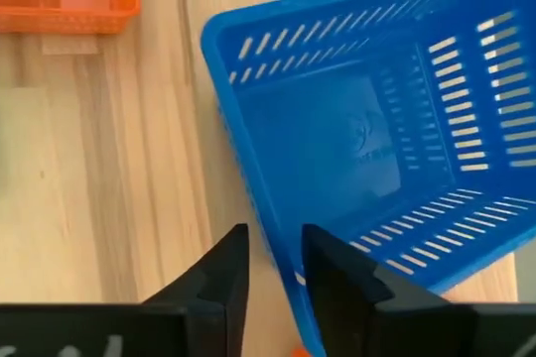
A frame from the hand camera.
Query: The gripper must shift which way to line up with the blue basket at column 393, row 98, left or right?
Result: right
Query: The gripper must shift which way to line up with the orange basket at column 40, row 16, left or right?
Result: left
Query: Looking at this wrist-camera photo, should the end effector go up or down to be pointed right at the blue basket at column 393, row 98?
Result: up
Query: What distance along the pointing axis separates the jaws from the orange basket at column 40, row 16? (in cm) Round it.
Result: around 15 centimeters
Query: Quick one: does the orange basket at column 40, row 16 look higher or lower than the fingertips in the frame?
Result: higher
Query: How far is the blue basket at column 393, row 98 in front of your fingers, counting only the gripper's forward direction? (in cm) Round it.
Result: around 21 centimeters
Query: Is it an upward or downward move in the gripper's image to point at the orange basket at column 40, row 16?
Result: up
